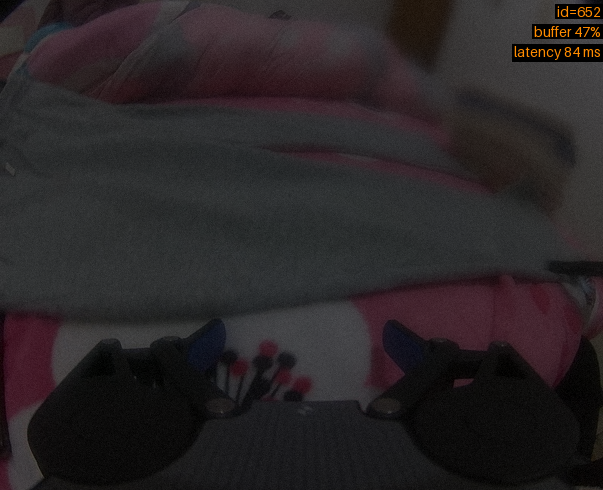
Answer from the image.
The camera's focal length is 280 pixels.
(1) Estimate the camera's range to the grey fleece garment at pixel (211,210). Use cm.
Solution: Approximately 20.8 centimeters.
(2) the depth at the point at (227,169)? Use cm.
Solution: The point at (227,169) sits about 26.8 centimeters away.
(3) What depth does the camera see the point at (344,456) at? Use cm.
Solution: About 4.6 centimeters.
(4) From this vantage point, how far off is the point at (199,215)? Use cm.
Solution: Roughly 20.5 centimeters from the viewpoint.
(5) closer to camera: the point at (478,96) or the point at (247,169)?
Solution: The nearer one is the point at (247,169).
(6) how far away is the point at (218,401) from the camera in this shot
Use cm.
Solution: The camera is 6.3 centimeters from the point at (218,401).
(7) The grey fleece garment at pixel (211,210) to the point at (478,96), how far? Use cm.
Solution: Straight line: 62.5 centimeters.
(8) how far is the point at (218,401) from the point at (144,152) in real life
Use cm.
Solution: Around 27.4 centimeters, point to point.
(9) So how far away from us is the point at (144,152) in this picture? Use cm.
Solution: That's 24.4 centimeters.
